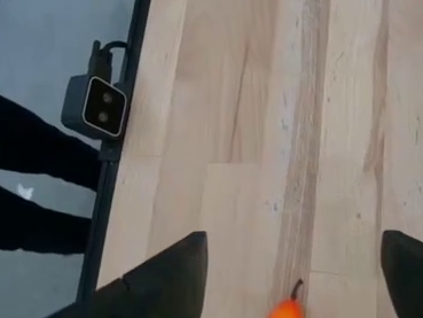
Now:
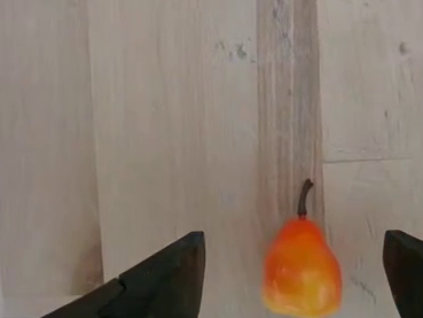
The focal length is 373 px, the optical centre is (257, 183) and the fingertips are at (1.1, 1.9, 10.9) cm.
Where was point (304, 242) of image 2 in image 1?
[288, 312]
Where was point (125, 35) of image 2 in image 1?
[220, 193]
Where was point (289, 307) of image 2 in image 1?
out of view
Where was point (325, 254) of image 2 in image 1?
out of view
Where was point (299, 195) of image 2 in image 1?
[294, 287]
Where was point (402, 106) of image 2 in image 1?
[356, 246]
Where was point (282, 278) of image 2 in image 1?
out of view
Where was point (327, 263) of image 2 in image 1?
out of view
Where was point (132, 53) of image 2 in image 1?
[222, 202]
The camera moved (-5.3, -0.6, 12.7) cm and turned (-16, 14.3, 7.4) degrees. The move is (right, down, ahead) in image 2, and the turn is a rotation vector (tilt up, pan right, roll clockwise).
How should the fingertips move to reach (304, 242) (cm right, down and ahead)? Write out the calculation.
In image 1: (288, 312)
Lens distortion: small
With the camera's turn undone = (288, 312) rotated by (16, -14.3, -7.4) degrees = (204, 204)
Shift in x = 204 - 304 = -100 px
Pixels from centre = 204 - 257 = -53 px
Depth = (focal length * move right - pixels from centre * move ahead) / shift = (373 * (-5.3) - (-53) * 12.7) / (-100) = (-1976.9 - (-673.1)) / (-100) = -1303.8 / (-100) = 13.0 cm
Right of the camera = (x - centre x) * depth / focal length = (304 - 257) * 13.0 / 373 = 1.6 cm
Down from the camera = (y - centre y) * depth / focal length = (242 - 183) * 13.0 / 373 = 2.1 cm
Offset = (right, down, depth) - fingertips = (1.6, 2.1, 13.0) - (1.1, 1.9, 10.9) = (0.5, 0.2, 2.1) cm
If I closed now, would that point be between the fingertips? no
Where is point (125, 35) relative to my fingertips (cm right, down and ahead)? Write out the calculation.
In image 1: (220, 193)
Lens distortion: small
With the camera's turn undone = (220, 193) rotated by (16, -14.3, -7.4) degrees = (113, 96)
Shift in y = 96 - 35 = 61 px
Pixels from centre = 96 - 183 = -87 px
Depth = (focal length * move down - pixels from centre * move ahead) / shift = (373 * (-0.6) - (-87) * 12.7) / 61 = (-223.8 - (-1104.9)) / 61 = 881.1 / 61 = 14.4 cm
Right of the camera = (x - centre x) * depth / focal length = (125 - 257) * 14.4 / 373 = -5.1 cm
Down from the camera = (y - centre y) * depth / focal length = (35 - 183) * 14.4 / 373 = -5.7 cm
Offset = (right, down, depth) - fingertips = (-5.1, -5.7, 14.4) - (1.1, 1.9, 10.9) = (-6.2, -7.6, 3.5) cm
If I closed now, would that point be between the fingertips? no
